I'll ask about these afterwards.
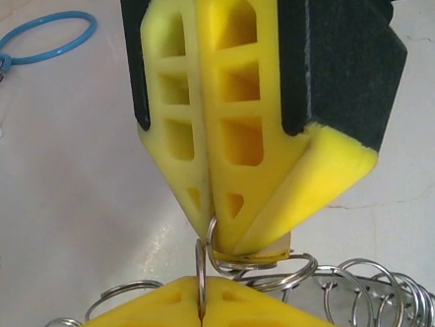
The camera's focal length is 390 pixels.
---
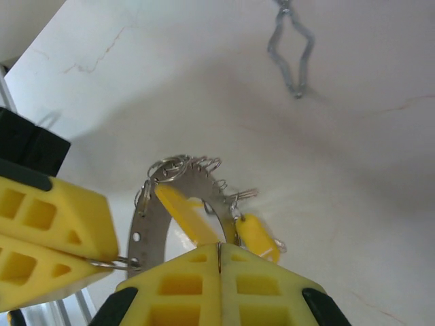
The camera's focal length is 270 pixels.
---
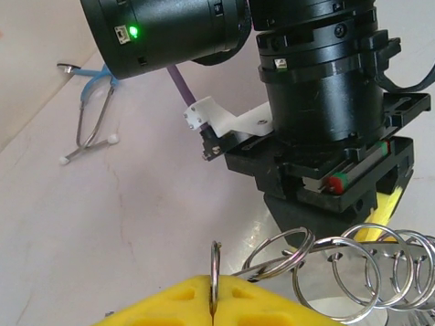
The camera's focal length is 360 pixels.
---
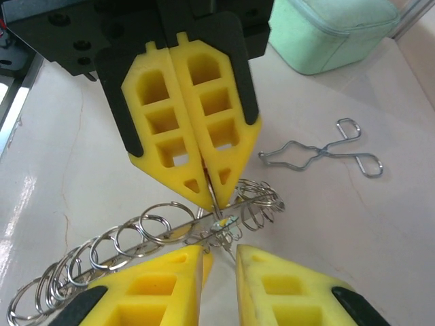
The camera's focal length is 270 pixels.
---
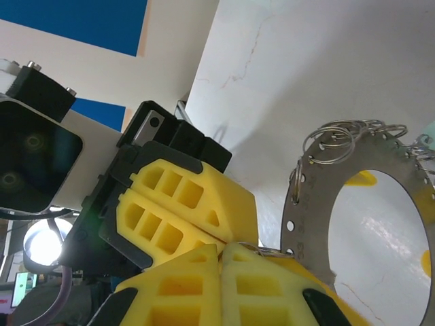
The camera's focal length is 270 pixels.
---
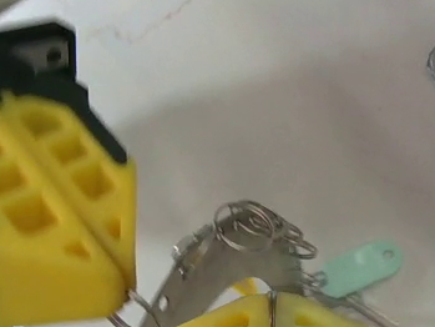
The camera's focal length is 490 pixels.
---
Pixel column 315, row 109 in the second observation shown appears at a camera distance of 24.2cm.
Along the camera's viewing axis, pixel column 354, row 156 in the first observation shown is 8.3cm out.
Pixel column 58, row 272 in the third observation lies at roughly 33.7cm from the camera.
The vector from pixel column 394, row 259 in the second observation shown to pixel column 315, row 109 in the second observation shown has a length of 13.4cm.
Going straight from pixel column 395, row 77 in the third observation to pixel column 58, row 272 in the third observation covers 36.5cm.
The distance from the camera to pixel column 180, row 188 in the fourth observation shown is 10.3cm.
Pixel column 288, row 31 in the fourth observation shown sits 43.1cm from the camera.
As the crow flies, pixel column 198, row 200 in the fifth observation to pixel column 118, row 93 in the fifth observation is 57.6cm.
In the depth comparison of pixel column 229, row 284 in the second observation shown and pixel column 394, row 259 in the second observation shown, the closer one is pixel column 229, row 284 in the second observation shown.
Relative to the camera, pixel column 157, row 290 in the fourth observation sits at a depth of 7.4cm.
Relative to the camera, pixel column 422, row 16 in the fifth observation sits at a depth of 20.3cm.
